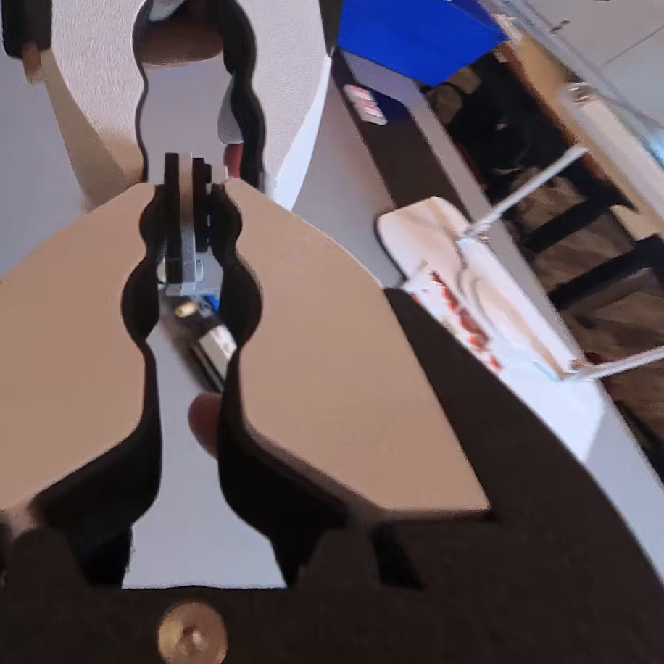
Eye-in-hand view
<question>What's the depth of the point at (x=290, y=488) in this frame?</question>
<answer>Around 7.3 centimetres</answer>
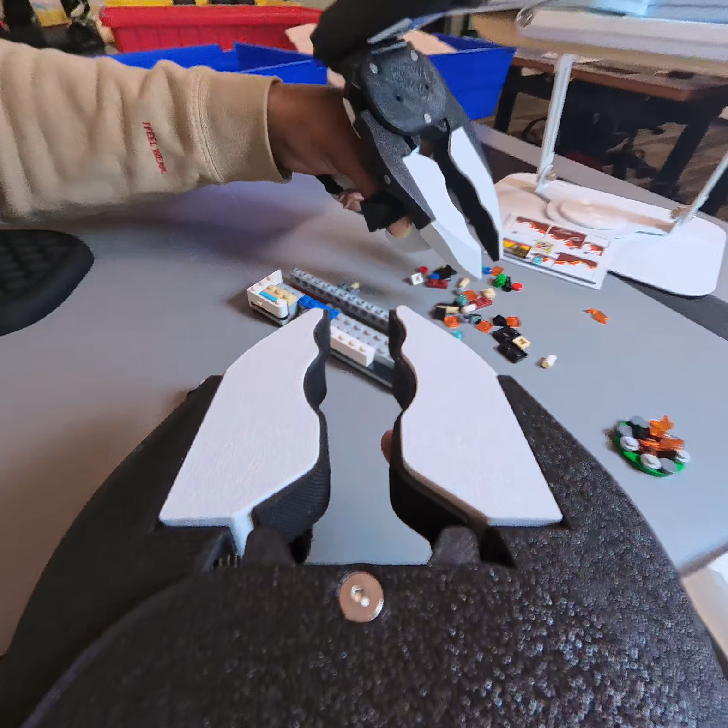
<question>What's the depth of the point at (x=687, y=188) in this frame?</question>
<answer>Around 216.6 centimetres</answer>
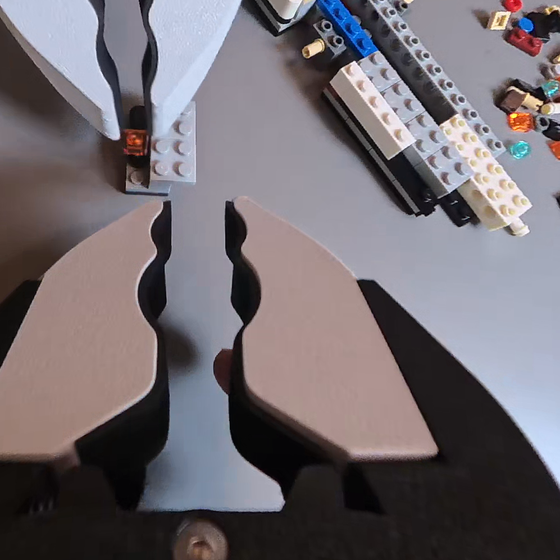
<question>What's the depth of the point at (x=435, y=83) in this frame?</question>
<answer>Around 20.1 centimetres</answer>
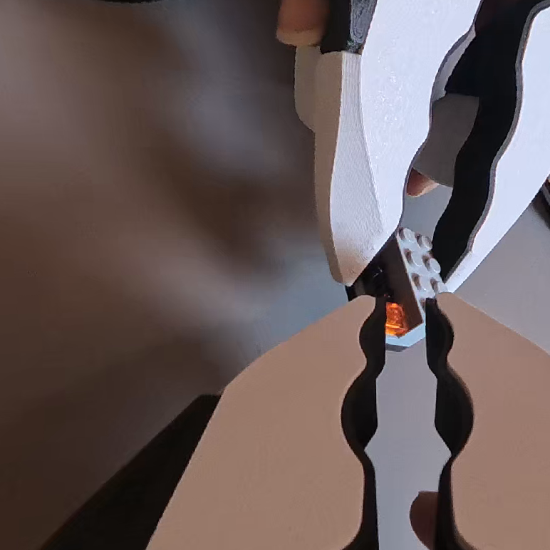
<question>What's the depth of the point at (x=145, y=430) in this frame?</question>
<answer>Around 18.0 centimetres</answer>
